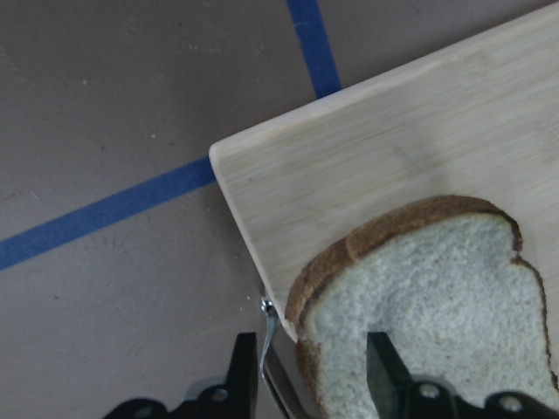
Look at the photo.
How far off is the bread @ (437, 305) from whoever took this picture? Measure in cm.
approx. 15.6 cm
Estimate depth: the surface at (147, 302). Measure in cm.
approx. 16.1 cm
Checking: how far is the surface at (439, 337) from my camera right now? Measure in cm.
approx. 16.3 cm
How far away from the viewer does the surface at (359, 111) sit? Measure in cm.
approx. 13.5 cm
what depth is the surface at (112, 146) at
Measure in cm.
approx. 13.8 cm
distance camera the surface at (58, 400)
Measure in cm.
approx. 17.0 cm
